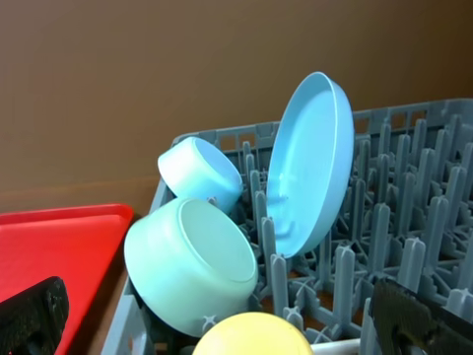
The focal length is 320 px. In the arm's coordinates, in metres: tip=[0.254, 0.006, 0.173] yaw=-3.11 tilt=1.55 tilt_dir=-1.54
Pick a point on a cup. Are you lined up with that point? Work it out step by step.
Cup: at (188, 252)
Going straight down, the gripper lands: below the image
Error right in the image ~ -0.031 m
Error up in the image ~ 0.114 m
Image right, in the arm's axes = (cos(yaw), sin(yaw)) = (cos(-3.11), sin(-3.11)) = (-1.000, -0.032)
Image up, in the arm's axes = (-sin(yaw), cos(yaw)) = (0.032, -1.000)
Move = error right * image right + error up * image up = -0.031 * (-1.000, -0.032) + 0.114 * (0.032, -1.000) = (0.035, -0.113) m
Target = tip + move = (0.254, 0.006) + (0.035, -0.113) = (0.289, -0.107) m
Distance to move = sqrt(0.035**2 + (-0.113)**2) = 0.118 m
Lined up (within 0.02 m)? 0.118 >= 0.02, so no
